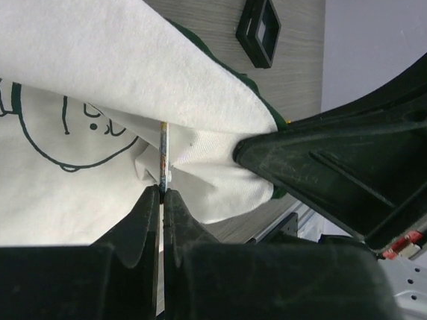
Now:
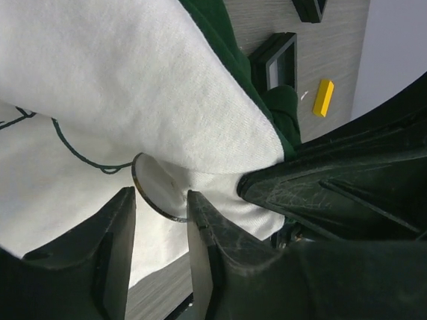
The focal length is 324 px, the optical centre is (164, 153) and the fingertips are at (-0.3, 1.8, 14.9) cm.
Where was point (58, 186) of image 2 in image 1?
[22, 177]
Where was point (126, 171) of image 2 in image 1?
[84, 171]
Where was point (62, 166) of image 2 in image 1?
[26, 160]
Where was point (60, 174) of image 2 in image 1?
[24, 166]
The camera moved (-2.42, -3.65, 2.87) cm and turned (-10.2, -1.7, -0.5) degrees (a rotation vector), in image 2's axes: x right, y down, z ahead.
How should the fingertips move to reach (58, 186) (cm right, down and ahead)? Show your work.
In image 1: (22, 177)
Lens distortion: small
With the camera's turn undone = (22, 177) rotated by (10.2, 1.7, 0.5) degrees = (33, 118)
Parallax in y = 118 - 186 = -68 px
Pixels from centre = 118 - 153 = -35 px
Depth = (focal length * move down - pixels from centre * move ahead) / parallax = (324 * (-3.65) - (-35) * 2.87) / (-68) = (-1182.6 - (-100.45)) / (-68) = -1082.15 / (-68) = 15.9 cm
Right of the camera = (x - centre x) * depth / focal length = (58 - 164) * 15.9 / 324 = -5.2 cm
Down from the camera = (y - centre y) * depth / focal length = (186 - 153) * 15.9 / 324 = 1.6 cm
Offset = (right, down, depth) - fingertips = (-5.2, 1.6, 15.9) - (-0.3, 1.8, 14.9) = (-4.9, -0.2, 1.0) cm
Between the fingers? maybe
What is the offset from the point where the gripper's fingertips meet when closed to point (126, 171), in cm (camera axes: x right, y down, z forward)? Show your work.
In image 1: (84, 171)
Lens distortion: small
With the camera's turn undone = (84, 171) rotated by (10.2, 1.7, 0.5) degrees = (94, 113)
Parallax in y = 113 - 171 = -58 px
Pixels from centre = 113 - 153 = -40 px
Depth = (focal length * move down - pixels from centre * move ahead) / parallax = (324 * (-3.65) - (-40) * 2.87) / (-58) = (-1182.6 - (-114.8)) / (-58) = -1067.8 / (-58) = 18.4 cm
Right of the camera = (x - centre x) * depth / focal length = (126 - 164) * 18.4 / 324 = -2.2 cm
Down from the camera = (y - centre y) * depth / focal length = (171 - 153) * 18.4 / 324 = 1.0 cm
Offset = (right, down, depth) - fingertips = (-2.2, 1.0, 18.4) - (-0.3, 1.8, 14.9) = (-1.9, -0.8, 3.5) cm
Between the fingers? no
